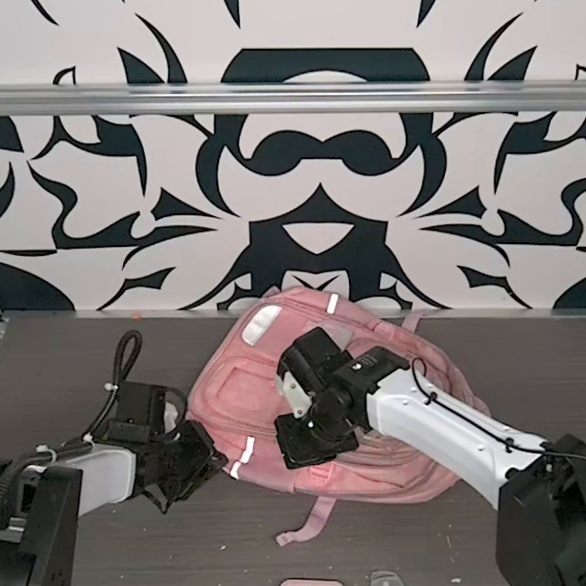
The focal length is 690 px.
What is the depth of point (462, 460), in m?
0.631
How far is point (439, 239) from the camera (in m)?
1.175
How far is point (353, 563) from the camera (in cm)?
94.5
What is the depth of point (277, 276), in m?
1.225
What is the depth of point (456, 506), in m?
1.004
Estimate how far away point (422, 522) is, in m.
0.978
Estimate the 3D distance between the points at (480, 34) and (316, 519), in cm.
69.5
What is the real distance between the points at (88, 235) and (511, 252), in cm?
73.3
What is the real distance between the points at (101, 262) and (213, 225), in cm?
21.4
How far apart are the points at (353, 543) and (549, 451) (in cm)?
42.1
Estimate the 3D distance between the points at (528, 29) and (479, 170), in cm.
22.2
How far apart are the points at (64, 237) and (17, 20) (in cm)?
35.4
